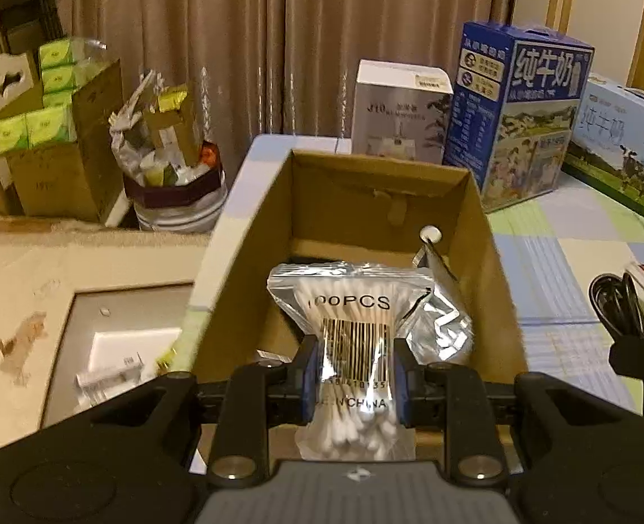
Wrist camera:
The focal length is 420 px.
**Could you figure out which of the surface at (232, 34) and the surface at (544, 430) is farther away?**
The surface at (232, 34)

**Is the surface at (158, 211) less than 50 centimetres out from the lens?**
No

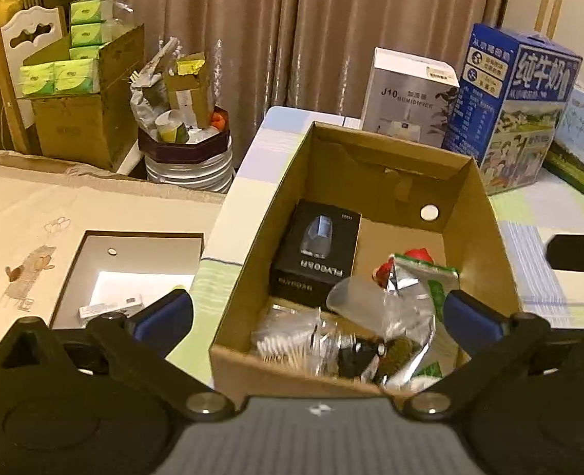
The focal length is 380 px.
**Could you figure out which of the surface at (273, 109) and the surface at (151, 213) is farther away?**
The surface at (151, 213)

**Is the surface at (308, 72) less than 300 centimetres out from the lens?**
Yes

